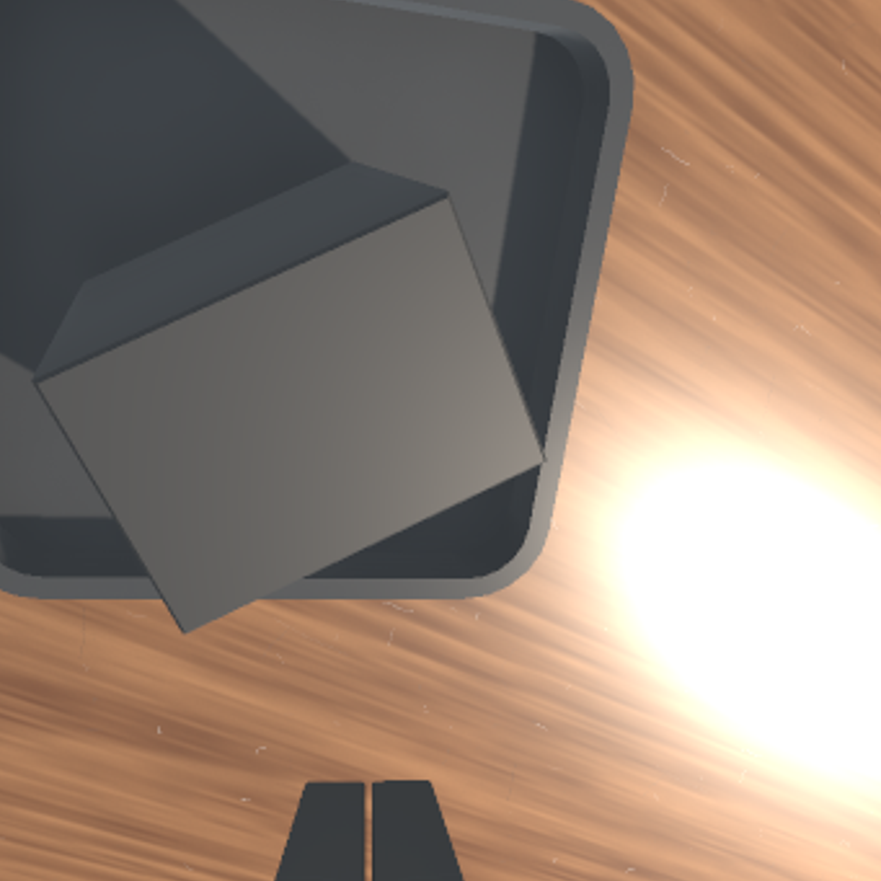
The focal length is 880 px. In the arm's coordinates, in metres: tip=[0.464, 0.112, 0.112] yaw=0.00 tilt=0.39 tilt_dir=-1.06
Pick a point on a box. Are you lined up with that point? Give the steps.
Box: at (288, 388)
Spot straight below the gripper: (271, 452)
Error right in the picture: about -0.004 m
Error up in the picture: about 0.049 m
Picture right, in the arm's axes = (cos(yaw), sin(yaw)) = (cos(0.00), sin(0.00)) = (1.000, 0.000)
Picture up, in the arm's axes = (-sin(yaw), cos(yaw)) = (0.000, 1.000)
Move = error right * picture right + error up * picture up = -0.004 * (1.000, 0.000) + 0.049 * (0.000, 1.000) = (-0.004, 0.049) m
Goal = tip + move = (0.464, 0.112) + (-0.004, 0.049) = (0.460, 0.161) m
Distance to move = sqrt((-0.004)^2 + 0.049^2) = 0.049 m
Lined up (within 0.02 m)? 0.049 >= 0.02, so no
